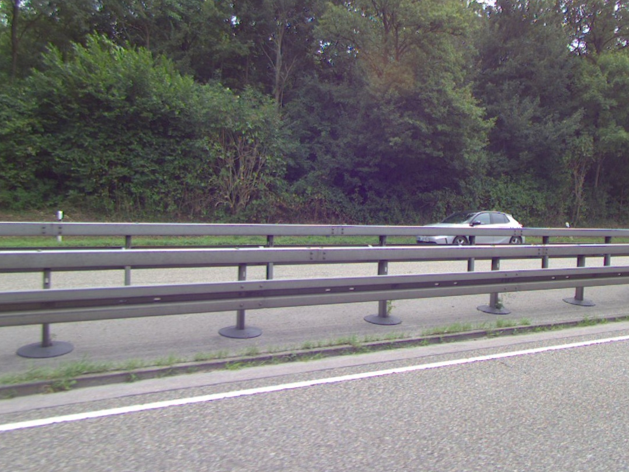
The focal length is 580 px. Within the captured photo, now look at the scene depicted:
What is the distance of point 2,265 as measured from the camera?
17.9 ft

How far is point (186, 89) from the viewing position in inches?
914

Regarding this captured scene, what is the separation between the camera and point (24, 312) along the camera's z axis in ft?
18.0

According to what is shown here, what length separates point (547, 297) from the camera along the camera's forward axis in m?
9.31

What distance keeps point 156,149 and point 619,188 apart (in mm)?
30731

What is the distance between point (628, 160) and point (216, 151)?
28.6 metres

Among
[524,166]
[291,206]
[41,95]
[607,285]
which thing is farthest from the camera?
[524,166]

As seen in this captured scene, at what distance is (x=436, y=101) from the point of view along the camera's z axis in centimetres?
2565

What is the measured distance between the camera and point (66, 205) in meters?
22.3

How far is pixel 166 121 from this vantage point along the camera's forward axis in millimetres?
23091

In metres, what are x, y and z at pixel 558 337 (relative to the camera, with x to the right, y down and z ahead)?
(3.02, 1.20, 6.96)

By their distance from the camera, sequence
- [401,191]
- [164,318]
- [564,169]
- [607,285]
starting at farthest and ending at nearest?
[564,169] → [401,191] → [607,285] → [164,318]

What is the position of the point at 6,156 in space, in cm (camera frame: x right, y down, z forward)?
(-1131, -285, 2200)

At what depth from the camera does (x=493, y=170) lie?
3232 centimetres

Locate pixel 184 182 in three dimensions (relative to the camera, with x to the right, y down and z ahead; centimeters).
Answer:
(-532, -213, 2413)

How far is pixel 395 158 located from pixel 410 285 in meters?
21.5

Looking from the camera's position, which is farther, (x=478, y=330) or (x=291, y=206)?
(x=291, y=206)

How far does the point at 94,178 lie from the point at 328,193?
9.92 metres

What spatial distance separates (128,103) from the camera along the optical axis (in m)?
21.8

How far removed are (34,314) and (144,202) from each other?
18.5 m

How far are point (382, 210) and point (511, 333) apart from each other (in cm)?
2088

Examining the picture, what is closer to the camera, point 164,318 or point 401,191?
point 164,318
